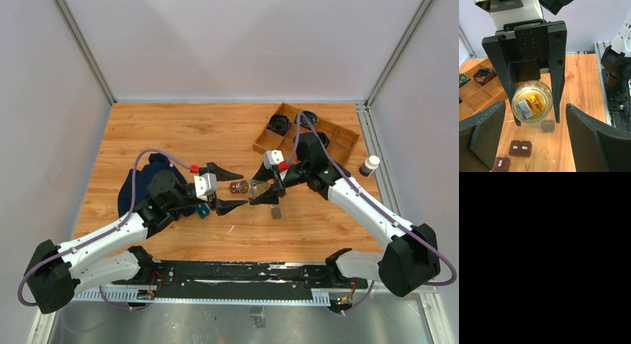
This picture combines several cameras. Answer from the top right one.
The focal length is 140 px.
The containers at (520, 147), left or right of the fingertips, and how much? Tell me briefly.
Probably 1.6 inches to the left.
how far till the fingertips are even with the containers at (520, 147)
Tell me briefly.
Roughly 1.3 inches ahead of the tips.
